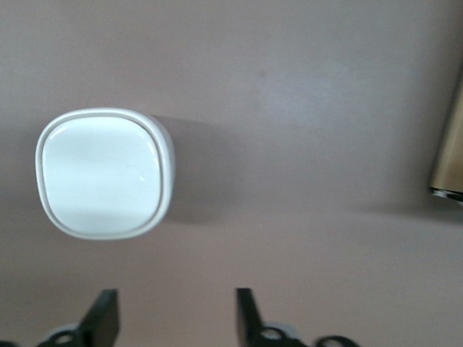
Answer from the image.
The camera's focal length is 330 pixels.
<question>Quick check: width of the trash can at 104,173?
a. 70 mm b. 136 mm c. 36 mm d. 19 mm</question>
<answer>b. 136 mm</answer>
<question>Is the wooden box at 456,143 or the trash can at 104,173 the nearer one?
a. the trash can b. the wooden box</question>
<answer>a. the trash can</answer>
